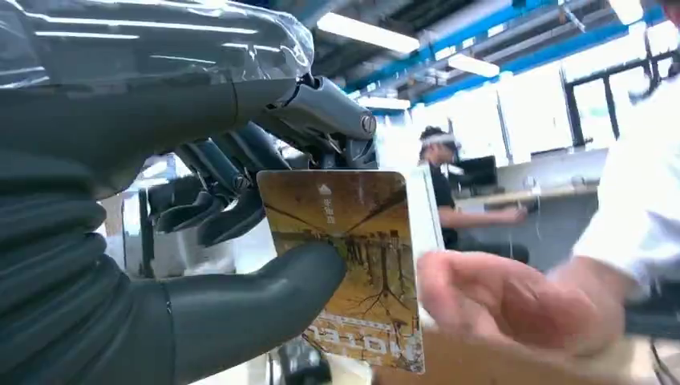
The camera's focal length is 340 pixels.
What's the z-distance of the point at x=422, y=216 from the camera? 46.2 centimetres or so.
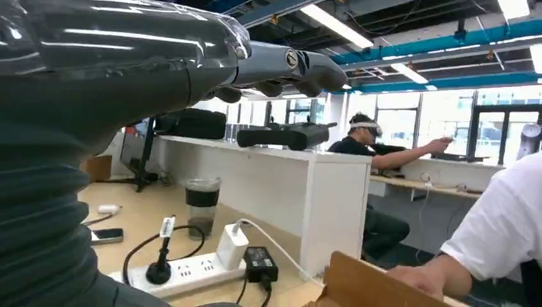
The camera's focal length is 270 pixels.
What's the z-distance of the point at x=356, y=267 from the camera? 30.0 centimetres or so.
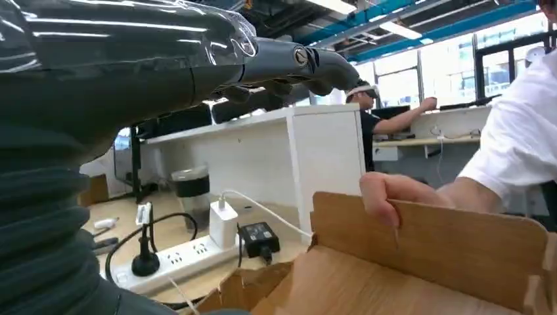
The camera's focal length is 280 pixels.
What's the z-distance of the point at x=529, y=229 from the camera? 16.1 centimetres or so.
